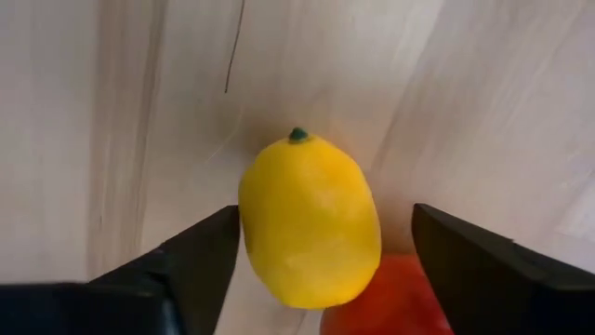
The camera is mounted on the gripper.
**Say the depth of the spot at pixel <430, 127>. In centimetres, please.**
12 centimetres

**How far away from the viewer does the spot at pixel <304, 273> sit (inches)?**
4 inches

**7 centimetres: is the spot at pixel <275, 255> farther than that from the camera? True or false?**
true

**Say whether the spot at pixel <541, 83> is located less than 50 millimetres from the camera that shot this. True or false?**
false

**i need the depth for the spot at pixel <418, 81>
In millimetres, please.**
116 millimetres

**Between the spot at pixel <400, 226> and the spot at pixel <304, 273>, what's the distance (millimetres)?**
67 millimetres

